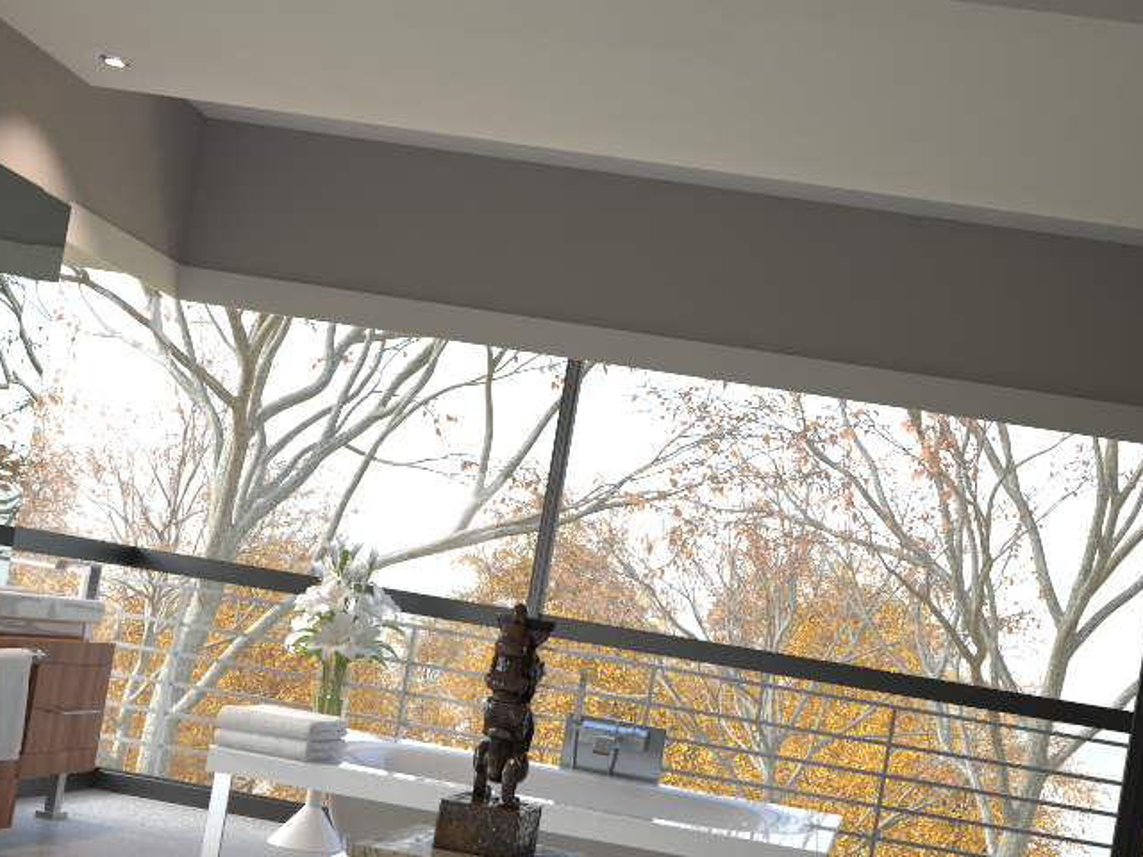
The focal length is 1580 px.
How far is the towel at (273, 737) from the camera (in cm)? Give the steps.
Endpoints: (217, 723), (345, 742)
Real size ≈ 41.2 cm
Apparent size = √((345 - 217)² + (742 - 723)²) = 129 px
Distance = focal length × real size / apparent size = 1580 × 41.2 / 129 = 504.6 cm
